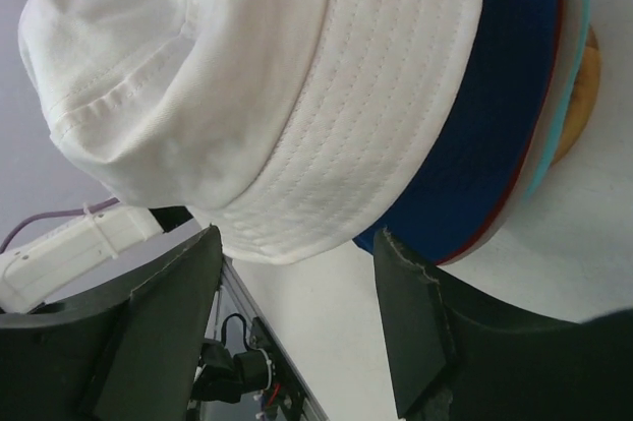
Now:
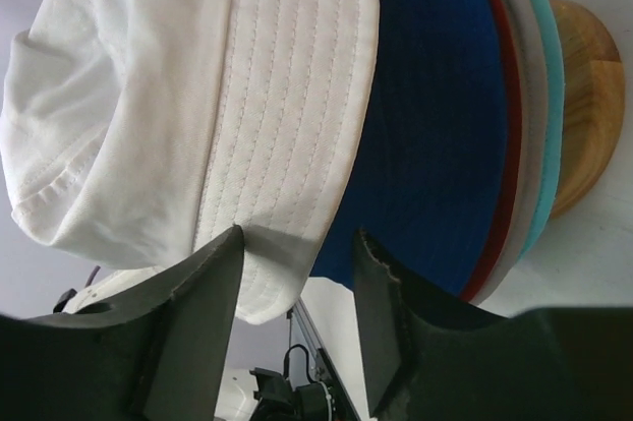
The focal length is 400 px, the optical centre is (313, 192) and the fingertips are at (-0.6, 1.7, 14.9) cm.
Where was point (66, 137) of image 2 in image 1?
[124, 47]
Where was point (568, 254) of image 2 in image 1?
[537, 212]
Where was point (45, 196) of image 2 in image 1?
[96, 109]
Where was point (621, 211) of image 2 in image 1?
[589, 174]
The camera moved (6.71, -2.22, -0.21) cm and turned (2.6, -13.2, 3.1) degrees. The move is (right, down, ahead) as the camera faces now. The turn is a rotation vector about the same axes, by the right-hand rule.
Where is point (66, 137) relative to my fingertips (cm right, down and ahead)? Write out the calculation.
Same point in image 1: (124, 47)
Lens distortion: small
Without the rotation = (124, 47) rotated by (-2.6, 13.2, -3.1) degrees = (223, 85)
Disparity in x = 223 - 66 = 157 px
Pixels from centre = 223 - 313 = -90 px
Depth = (focal length · move right - pixels from centre · move ahead) / disparity = (400 · 6.71 - (-90) · (-0.21)) / 157 = (2684 - 18.9) / 157 = 2665.1 / 157 = 17.0 cm
Right of the camera ≈ -10.7 cm
Down from the camera ≈ -2.3 cm
Offset = (right, down, depth) - fingertips = (-10.7, -2.3, 17.0) - (-0.6, 1.7, 14.9) = (-10.1, -4.0, 2.1) cm
Between the fingers? no
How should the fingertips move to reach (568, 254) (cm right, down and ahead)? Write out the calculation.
Same point in image 1: (537, 212)
Lens distortion: small
Without the rotation = (537, 212) rotated by (-2.6, 13.2, -3.1) degrees = (681, 218)
Disparity in x = 681 - 568 = 113 px
Pixels from centre = 681 - 313 = 368 px
Depth = (focal length · move right - pixels from centre · move ahead) / disparity = (400 · 6.71 - 368 · (-0.21)) / 113 = (2684 - (-77.28)) / 113 = 2761.28 / 113 = 24.4 cm
Right of the camera ≈ 15.7 cm
Down from the camera ≈ 3.9 cm
Offset = (right, down, depth) - fingertips = (15.7, 3.9, 24.4) - (-0.6, 1.7, 14.9) = (16.3, 2.2, 9.5) cm
Between the fingers? no
